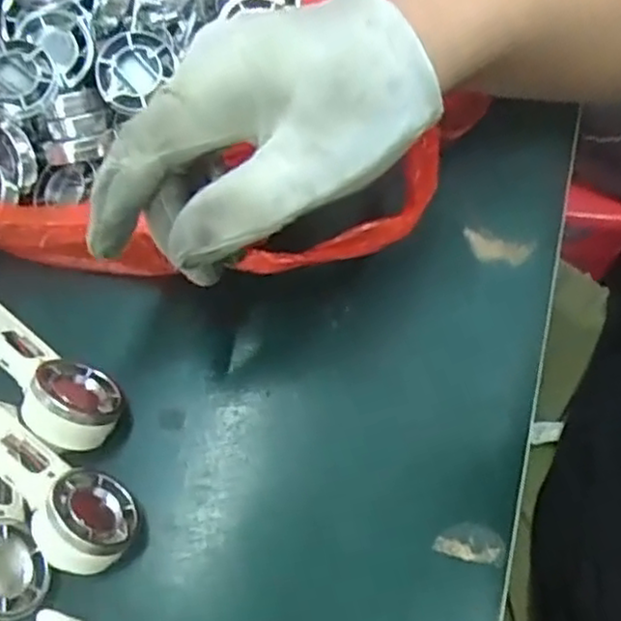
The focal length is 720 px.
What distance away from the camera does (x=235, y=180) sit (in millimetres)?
249

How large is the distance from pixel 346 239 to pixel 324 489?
13.1 cm

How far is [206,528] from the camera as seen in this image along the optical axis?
332 millimetres

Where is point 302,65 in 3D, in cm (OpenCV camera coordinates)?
(-0.3, -8.1, 24.4)

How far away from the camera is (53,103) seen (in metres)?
0.339

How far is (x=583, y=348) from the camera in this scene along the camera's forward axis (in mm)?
504

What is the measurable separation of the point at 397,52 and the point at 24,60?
0.184 meters

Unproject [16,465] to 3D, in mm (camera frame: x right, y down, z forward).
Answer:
(-116, 61, 276)

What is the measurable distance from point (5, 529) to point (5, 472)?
0.024m

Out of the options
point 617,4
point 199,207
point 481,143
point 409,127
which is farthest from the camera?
point 481,143

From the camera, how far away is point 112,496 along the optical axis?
0.953ft

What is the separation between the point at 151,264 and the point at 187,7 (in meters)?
0.127

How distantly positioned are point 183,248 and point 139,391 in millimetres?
110

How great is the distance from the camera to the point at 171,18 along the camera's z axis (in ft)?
1.133

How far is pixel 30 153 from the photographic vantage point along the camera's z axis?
34.5 centimetres

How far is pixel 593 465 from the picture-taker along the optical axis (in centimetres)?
42.3

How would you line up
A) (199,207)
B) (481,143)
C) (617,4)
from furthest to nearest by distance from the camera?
(481,143), (617,4), (199,207)

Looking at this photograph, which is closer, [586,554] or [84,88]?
[84,88]

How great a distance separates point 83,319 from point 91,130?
0.091 metres

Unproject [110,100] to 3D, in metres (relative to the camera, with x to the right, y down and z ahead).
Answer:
(-0.094, -0.097, 0.340)

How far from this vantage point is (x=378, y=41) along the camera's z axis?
25.6 centimetres

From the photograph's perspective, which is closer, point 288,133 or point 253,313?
point 288,133
